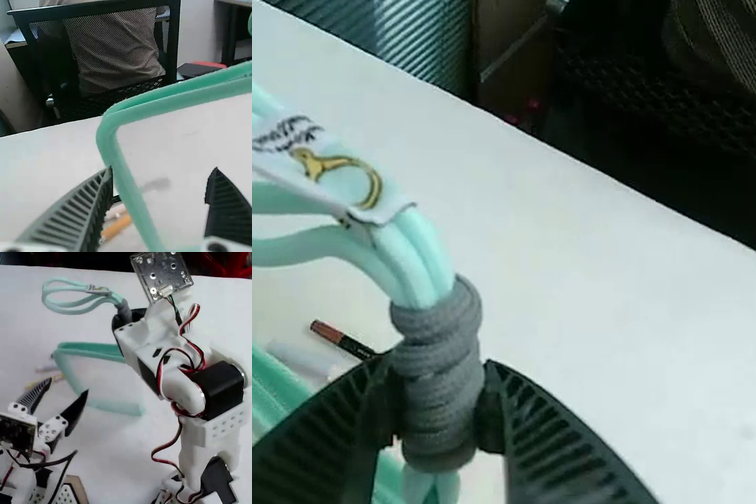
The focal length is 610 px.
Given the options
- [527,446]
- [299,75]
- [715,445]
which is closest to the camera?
[527,446]

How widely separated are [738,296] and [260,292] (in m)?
0.372

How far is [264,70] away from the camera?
594mm

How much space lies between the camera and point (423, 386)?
121mm

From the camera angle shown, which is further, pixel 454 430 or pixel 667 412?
pixel 667 412

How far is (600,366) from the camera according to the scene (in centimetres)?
44.8

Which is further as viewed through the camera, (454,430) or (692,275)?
(692,275)

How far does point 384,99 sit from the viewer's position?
587mm

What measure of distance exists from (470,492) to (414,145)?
1.015ft

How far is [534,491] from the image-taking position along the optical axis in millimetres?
92

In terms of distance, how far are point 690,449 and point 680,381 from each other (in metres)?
0.050

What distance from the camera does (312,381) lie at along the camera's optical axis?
0.410 m

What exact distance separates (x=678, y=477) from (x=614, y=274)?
161 mm

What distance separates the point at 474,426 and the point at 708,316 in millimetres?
397

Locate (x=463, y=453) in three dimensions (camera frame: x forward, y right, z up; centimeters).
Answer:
(12.7, -0.9, -4.3)

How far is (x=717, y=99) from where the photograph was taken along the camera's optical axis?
71.0 centimetres

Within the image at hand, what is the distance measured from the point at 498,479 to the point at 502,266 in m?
0.168

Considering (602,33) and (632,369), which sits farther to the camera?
(602,33)

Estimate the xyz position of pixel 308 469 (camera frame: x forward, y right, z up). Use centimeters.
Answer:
(9.3, -3.1, -3.4)

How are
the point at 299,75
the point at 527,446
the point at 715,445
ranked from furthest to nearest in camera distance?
the point at 299,75 > the point at 715,445 > the point at 527,446

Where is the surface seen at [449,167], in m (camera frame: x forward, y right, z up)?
(0.544, -0.049, 0.075)

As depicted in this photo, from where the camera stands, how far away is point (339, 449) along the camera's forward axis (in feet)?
0.323

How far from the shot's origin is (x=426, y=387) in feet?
0.398
